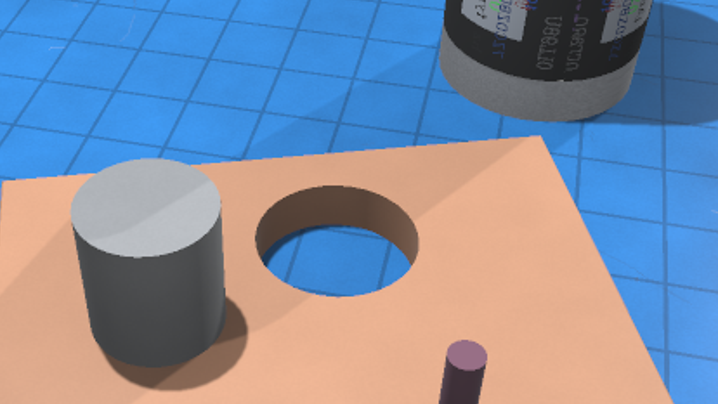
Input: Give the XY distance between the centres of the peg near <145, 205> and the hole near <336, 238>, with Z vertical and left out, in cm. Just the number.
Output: 5.1
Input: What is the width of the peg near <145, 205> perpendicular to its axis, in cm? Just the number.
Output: 3.2
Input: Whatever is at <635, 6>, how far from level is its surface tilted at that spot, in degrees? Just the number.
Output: 89
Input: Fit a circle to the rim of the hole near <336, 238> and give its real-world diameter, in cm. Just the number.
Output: 4.2
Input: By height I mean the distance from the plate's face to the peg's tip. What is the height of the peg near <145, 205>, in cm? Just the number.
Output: 3.5
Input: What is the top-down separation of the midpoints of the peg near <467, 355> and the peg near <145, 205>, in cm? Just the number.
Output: 7.4
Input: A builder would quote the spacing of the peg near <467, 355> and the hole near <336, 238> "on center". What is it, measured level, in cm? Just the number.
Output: 6.3
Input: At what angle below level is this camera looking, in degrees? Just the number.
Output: 41
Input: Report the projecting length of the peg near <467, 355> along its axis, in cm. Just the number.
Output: 2.1
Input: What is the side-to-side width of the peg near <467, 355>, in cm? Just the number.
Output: 0.8
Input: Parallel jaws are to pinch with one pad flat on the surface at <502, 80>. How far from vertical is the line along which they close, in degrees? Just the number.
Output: 89
